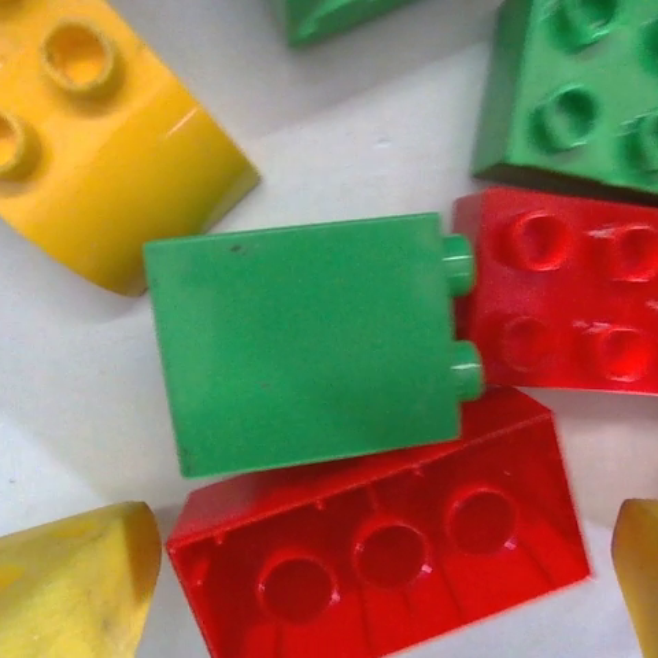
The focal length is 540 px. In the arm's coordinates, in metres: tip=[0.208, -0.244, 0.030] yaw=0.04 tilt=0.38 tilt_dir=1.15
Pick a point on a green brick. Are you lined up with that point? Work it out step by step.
Green brick: pixel (300, 344)
Where the gripper would land: (385, 528)
Gap right in the image ≈ -0.015 m
Gap up in the image ≈ 0.036 m
Image right, in the arm's axes = (cos(yaw), sin(yaw)) = (cos(0.04), sin(0.04)) = (0.999, 0.040)
Image up, in the arm's axes = (-sin(yaw), cos(yaw)) = (-0.040, 0.999)
Move = gap right × image right + gap up × image up = -0.015 × (0.999, 0.040) + 0.036 × (-0.040, 0.999) = (-0.016, 0.035) m
Target = tip + move = (0.208, -0.244) + (-0.016, 0.035) = (0.192, -0.209) m
Distance to move = √((-0.016)² + 0.035²) = 0.038 m
Lined up (within 0.02 m)? 0.038 ≥ 0.02, so no
